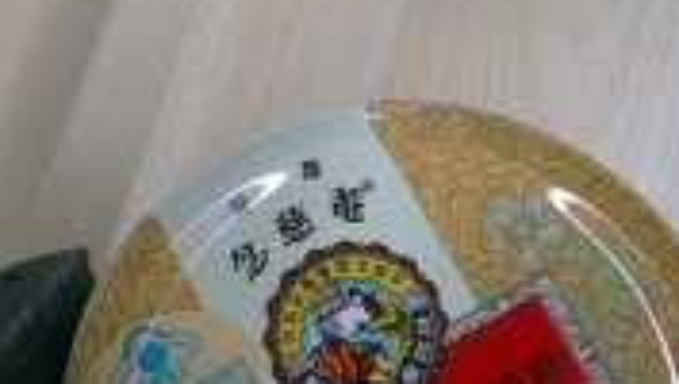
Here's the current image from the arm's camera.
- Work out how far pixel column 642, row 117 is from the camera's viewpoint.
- about 17.2 centimetres
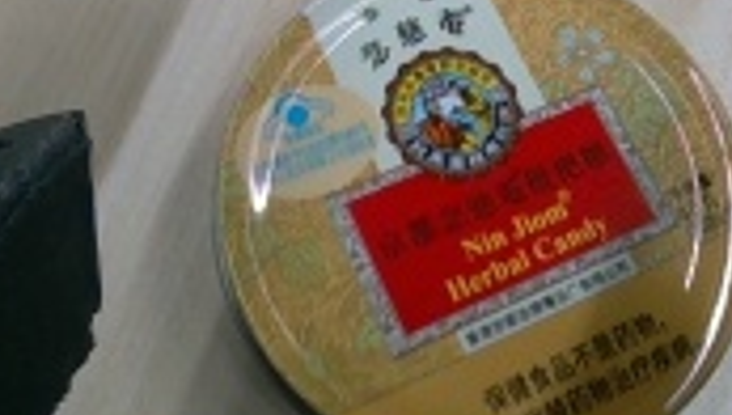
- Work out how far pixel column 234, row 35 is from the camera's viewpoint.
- about 14.7 centimetres
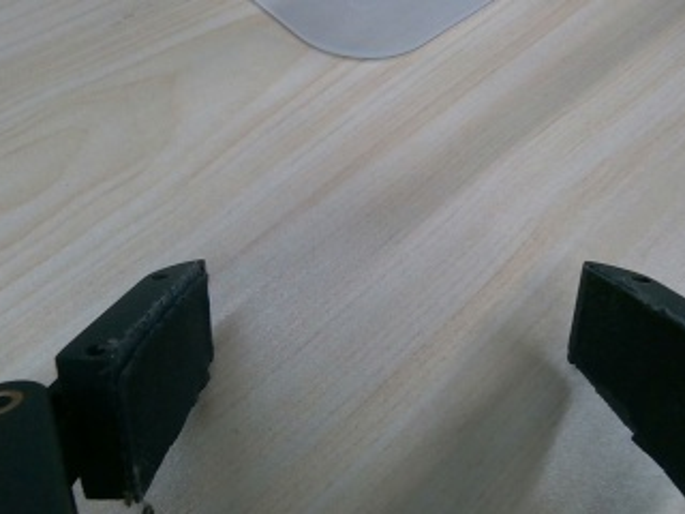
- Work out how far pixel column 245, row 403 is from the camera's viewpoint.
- about 10.3 centimetres
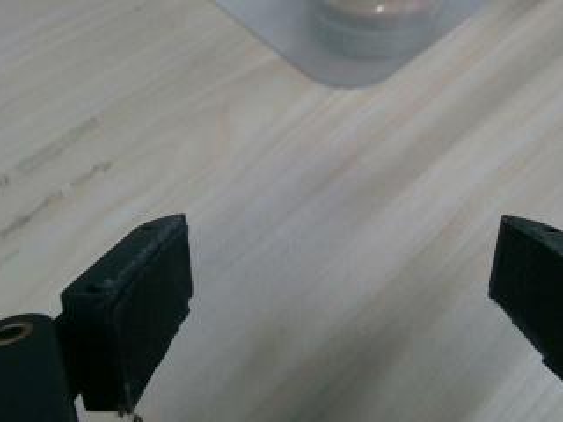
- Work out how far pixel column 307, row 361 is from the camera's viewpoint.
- about 13.0 centimetres
